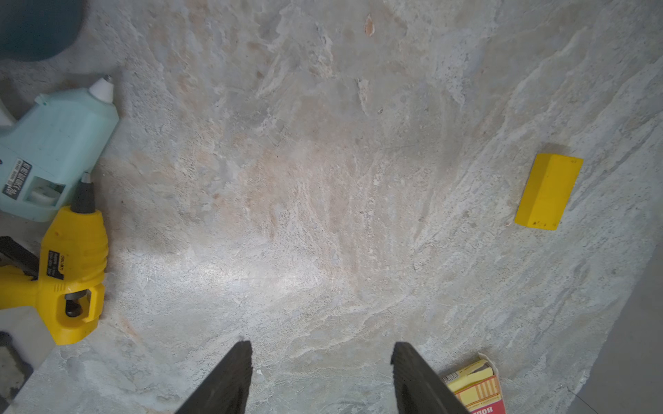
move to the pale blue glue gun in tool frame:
Left 7 inches, up 2 inches and forward 4 inches.
